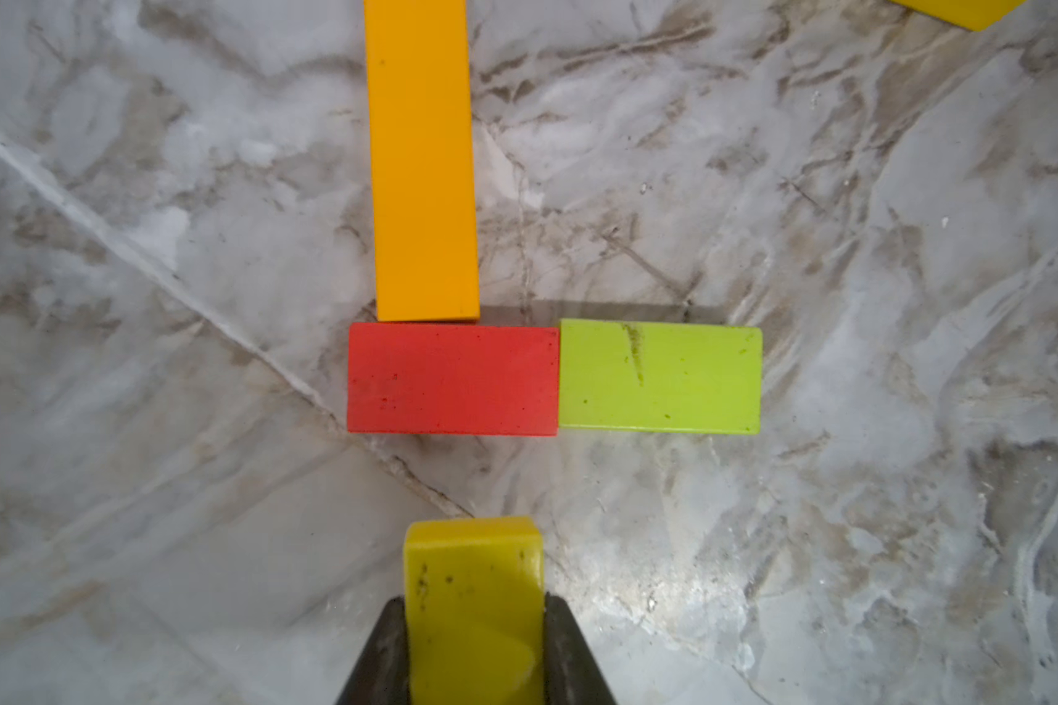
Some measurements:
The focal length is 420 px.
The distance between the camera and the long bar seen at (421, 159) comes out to 12.1cm.
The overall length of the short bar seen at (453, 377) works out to 6.1cm.
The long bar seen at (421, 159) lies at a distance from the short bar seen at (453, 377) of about 6.1cm.
